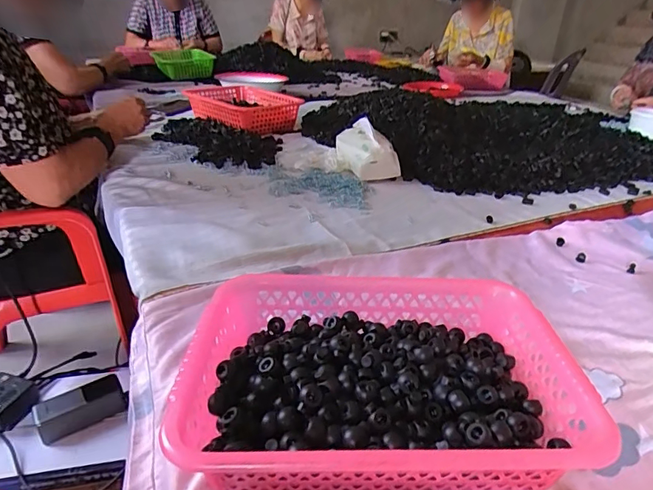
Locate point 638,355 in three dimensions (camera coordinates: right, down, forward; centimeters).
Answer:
(33.5, 11.9, 47.4)

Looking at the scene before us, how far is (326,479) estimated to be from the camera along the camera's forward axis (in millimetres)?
313

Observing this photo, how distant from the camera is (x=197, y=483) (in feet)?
1.097

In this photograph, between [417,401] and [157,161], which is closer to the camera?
[417,401]

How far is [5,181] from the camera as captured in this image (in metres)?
0.747

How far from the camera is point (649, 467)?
35.6cm

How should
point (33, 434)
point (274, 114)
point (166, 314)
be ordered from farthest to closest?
point (274, 114), point (33, 434), point (166, 314)

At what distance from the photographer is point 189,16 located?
7.019ft

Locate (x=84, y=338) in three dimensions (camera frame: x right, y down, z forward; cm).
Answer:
(-64.0, 24.7, 122.0)

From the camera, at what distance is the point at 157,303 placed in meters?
0.534

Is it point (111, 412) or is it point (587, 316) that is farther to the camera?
point (111, 412)

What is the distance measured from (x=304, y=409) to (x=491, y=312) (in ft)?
0.742

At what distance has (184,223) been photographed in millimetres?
695

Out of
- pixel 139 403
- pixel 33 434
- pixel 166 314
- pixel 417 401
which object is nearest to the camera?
pixel 417 401

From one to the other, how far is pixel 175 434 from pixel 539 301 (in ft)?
1.489

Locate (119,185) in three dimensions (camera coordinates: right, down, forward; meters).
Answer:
(-0.369, -0.108, 0.822)

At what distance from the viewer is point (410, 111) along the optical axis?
3.514ft

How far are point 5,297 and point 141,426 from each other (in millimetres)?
600

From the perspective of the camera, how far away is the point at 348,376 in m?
0.369

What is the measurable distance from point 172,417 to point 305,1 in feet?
9.040

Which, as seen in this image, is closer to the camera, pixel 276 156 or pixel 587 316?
pixel 587 316

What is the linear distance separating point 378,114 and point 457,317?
0.776 m

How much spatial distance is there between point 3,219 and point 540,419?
0.821 meters
